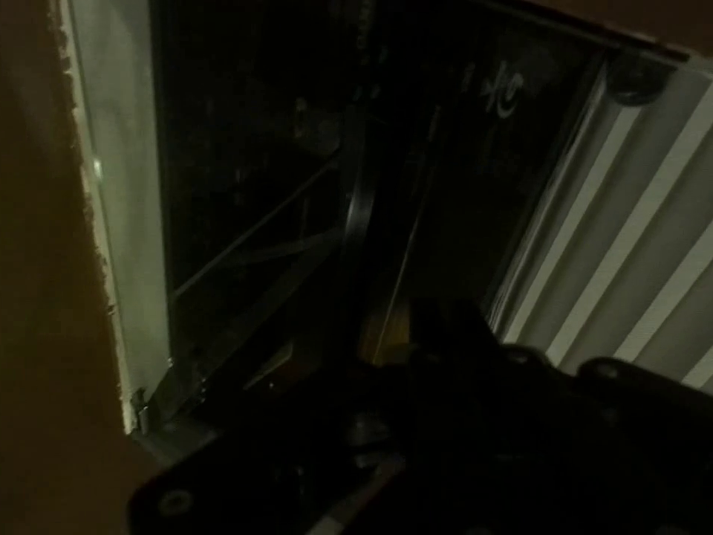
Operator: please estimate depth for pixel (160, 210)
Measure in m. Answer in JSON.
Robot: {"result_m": 0.409}
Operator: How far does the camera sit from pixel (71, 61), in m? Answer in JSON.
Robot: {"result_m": 0.306}
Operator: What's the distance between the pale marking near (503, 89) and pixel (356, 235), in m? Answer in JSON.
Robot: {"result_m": 0.126}
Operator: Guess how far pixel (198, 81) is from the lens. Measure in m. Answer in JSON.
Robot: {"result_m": 0.325}
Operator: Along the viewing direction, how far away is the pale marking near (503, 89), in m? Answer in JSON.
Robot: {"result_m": 0.232}
